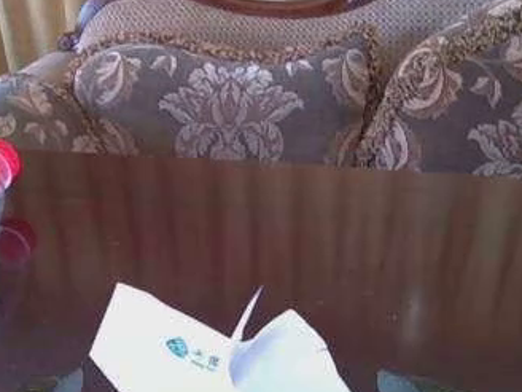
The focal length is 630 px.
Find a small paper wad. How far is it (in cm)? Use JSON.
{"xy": [193, 381], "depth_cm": 24.6}
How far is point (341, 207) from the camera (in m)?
0.395
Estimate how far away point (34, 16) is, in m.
2.324
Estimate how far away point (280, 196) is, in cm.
41.6
